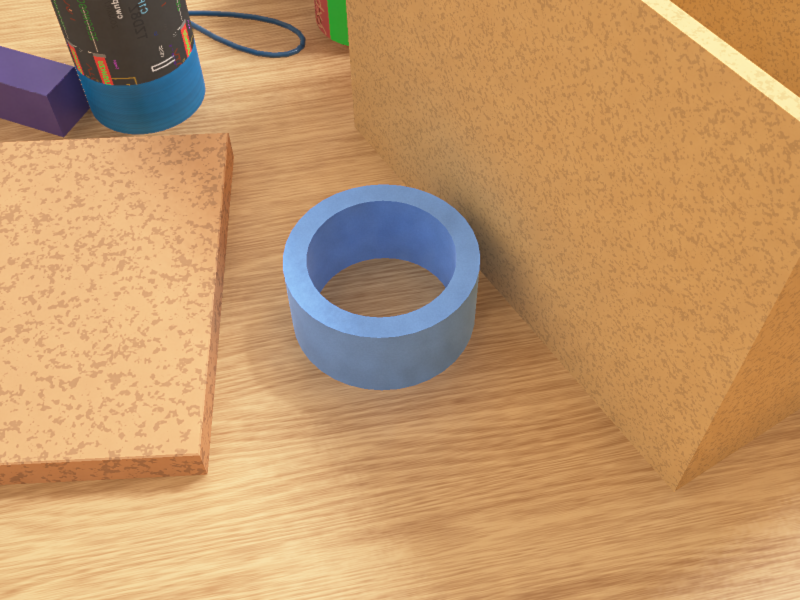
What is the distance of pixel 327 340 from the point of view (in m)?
0.449

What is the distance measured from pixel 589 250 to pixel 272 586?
0.677 ft

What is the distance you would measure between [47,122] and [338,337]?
0.271m

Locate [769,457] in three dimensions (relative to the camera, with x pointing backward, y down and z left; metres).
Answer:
(-0.447, 0.077, -0.180)

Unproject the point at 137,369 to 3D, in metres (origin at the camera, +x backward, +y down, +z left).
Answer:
(-0.455, 0.035, 0.130)

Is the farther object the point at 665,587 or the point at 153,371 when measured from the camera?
the point at 153,371

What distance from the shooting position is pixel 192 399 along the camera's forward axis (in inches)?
17.51

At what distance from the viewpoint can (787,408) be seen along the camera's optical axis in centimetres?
44.6

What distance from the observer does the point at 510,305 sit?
50.3 centimetres

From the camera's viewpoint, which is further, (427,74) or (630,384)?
(427,74)

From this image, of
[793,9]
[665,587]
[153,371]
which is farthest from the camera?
[793,9]

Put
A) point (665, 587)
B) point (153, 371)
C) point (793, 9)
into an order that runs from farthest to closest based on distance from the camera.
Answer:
point (793, 9)
point (153, 371)
point (665, 587)

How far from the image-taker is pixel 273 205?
1.803 feet

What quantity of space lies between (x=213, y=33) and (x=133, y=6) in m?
0.130

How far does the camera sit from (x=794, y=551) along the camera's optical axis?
0.419m

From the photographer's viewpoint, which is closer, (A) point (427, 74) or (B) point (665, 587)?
(B) point (665, 587)

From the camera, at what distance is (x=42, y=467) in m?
0.430

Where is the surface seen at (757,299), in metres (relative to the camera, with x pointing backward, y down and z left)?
(-0.322, 0.000, -0.126)

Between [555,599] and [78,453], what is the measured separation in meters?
0.229

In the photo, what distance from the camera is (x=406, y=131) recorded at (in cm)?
52.1

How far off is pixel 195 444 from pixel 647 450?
21.5 cm

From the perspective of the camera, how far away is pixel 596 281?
412 mm

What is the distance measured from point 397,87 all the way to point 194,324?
17.0 centimetres
